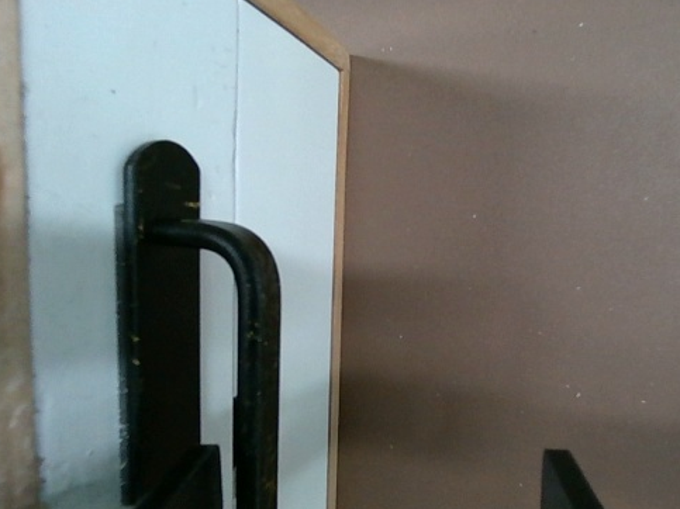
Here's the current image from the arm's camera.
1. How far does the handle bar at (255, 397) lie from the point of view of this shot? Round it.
5 in
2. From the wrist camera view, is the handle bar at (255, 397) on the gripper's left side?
yes
